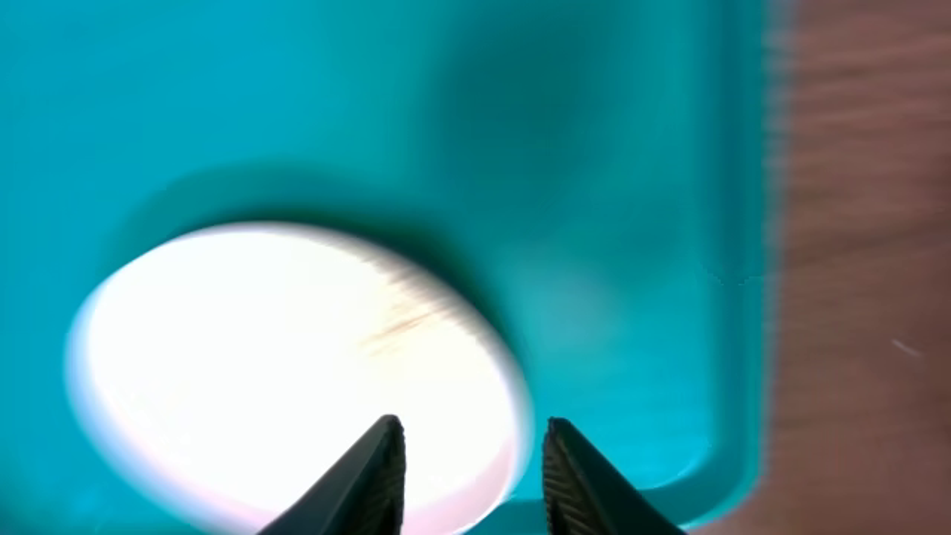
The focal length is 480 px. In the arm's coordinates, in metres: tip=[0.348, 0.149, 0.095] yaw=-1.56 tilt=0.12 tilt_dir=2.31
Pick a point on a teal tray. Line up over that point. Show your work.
Teal tray: pixel (520, 135)
Going straight down, the gripper lands at: (496, 229)
Offset right in the picture ≈ 0.007 m
Offset up in the picture ≈ 0.035 m
Picture right, in the arm's axes = (cos(yaw), sin(yaw)) = (cos(-1.56), sin(-1.56)) = (0.011, -1.000)
Picture up, in the arm's axes = (-sin(yaw), cos(yaw)) = (1.000, 0.011)
Move = offset right × picture right + offset up × picture up = 0.007 × (0.011, -1.000) + 0.035 × (1.000, 0.011) = (0.035, -0.007) m
New position = tip + move = (0.348, 0.149) + (0.035, -0.007) = (0.383, 0.142) m
Length of the move = √(0.035² + (-0.007)²) = 0.036 m
Lined up to begin with (within 0.02 m)? 0.036 ≥ 0.02, so no
